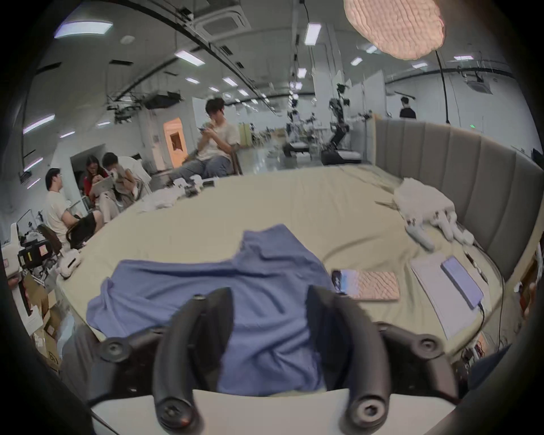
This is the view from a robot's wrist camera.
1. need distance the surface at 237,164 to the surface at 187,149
6.63 metres
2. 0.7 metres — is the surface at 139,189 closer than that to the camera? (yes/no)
no
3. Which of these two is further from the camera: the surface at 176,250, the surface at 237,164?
the surface at 237,164
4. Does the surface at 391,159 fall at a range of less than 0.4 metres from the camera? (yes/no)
no
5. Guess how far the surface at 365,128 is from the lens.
2.73 metres
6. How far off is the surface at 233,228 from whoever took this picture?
0.53 metres
